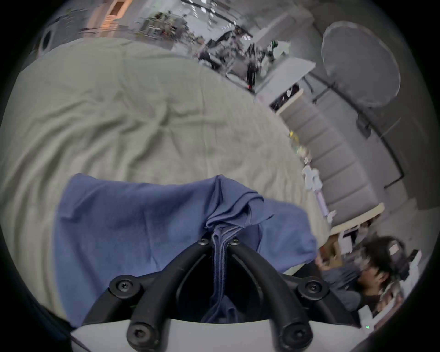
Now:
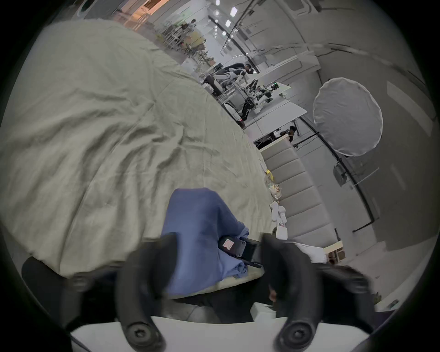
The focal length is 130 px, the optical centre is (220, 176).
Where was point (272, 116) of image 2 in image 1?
[280, 77]
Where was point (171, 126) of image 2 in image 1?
[149, 107]
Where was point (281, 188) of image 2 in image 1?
[310, 149]
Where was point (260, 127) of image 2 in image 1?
[270, 90]
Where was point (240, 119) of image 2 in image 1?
[248, 87]
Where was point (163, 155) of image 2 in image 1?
[136, 147]
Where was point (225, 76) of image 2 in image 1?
[219, 48]
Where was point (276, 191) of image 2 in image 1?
[304, 154]
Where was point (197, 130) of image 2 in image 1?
[190, 103]
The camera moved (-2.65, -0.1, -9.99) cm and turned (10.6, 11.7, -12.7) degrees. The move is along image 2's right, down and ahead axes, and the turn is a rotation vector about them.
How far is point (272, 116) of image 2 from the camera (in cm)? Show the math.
Match in image 1: (280, 77)
Lens distortion: too large to triangulate
Depth ≈ 305.3 cm
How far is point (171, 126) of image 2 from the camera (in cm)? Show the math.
Match in image 1: (149, 107)
Lens distortion: too large to triangulate
Depth ≈ 30.0 cm
